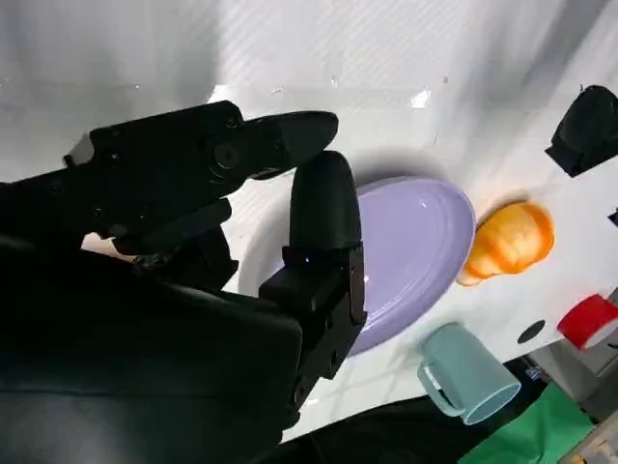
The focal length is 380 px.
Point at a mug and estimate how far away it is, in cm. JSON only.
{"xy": [468, 372], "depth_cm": 42.2}
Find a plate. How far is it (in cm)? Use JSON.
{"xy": [414, 242], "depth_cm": 32.5}
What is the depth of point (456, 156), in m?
0.292
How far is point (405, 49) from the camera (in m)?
0.220
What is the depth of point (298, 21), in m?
0.187
